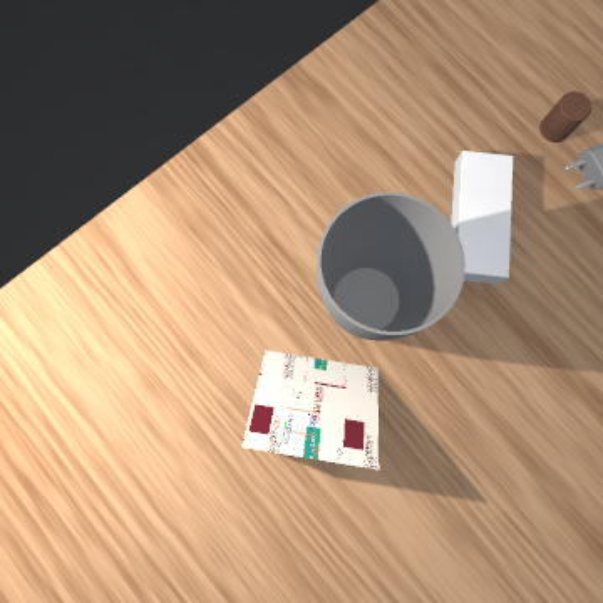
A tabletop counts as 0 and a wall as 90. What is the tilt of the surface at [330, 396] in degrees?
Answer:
43
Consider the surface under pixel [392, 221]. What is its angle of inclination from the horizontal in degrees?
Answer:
84
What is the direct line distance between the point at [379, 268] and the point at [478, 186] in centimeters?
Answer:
10.8
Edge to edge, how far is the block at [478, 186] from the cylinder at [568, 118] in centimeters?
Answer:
4.8
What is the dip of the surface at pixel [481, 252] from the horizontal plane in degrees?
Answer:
0
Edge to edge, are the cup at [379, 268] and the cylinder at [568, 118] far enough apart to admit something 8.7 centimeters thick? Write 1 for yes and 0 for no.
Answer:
1
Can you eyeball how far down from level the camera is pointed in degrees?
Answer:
79
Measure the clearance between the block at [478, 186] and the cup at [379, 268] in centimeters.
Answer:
3.7
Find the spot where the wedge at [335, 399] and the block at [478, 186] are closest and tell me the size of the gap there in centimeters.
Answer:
9.9
